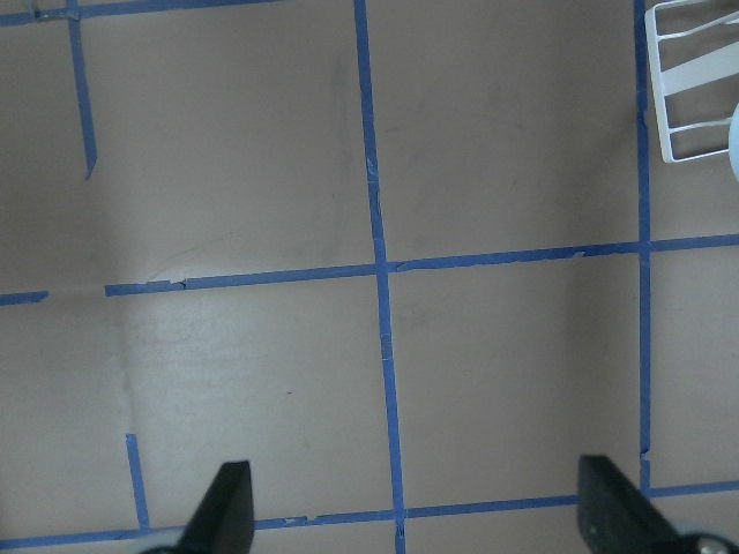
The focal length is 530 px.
### Quick one: lateral offset from the jaws to the rack at <694, 81>? No need to be exact. Write numbers in words.
twenty-three centimetres right

### Forward distance along the gripper's axis, fingertips to the rack at <694, 81>? No need to be exact. Write numbers in words.
twenty-six centimetres

